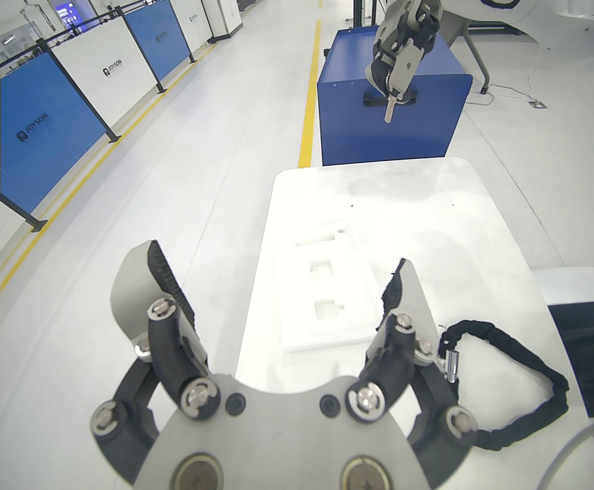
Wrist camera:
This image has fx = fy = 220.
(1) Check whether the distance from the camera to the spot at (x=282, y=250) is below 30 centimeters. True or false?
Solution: false
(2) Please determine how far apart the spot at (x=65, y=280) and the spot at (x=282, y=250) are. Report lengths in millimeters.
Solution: About 1838 millimeters apart.
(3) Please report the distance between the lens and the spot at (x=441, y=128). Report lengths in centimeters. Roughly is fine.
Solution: I'd say 64 centimeters.
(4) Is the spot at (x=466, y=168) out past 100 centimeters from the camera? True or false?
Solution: false
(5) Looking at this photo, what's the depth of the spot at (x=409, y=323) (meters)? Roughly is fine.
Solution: Estimated at 0.08 meters.
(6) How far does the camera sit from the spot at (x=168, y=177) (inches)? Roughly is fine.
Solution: About 79 inches.
